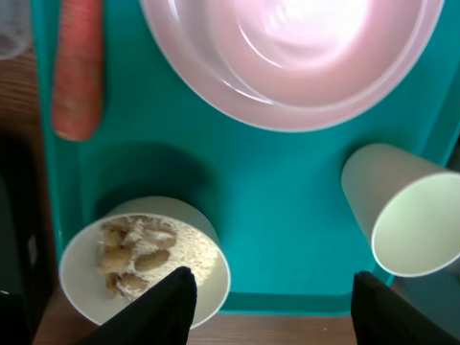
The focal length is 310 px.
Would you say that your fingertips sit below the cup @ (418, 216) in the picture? Yes.
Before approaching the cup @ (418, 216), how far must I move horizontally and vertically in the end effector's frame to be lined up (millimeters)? Right: 107 mm; down: 58 mm.
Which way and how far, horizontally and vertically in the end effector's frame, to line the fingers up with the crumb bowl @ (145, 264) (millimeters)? Left: 104 mm; down: 103 mm.
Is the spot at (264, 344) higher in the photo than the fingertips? No.
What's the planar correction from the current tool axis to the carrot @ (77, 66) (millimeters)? Left: 116 mm; up: 49 mm.
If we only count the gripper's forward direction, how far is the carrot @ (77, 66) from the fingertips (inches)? 4.7 in.
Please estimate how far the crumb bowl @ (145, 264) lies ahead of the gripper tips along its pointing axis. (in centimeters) 12.1 cm.
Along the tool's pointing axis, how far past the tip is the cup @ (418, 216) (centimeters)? 12.3 cm.
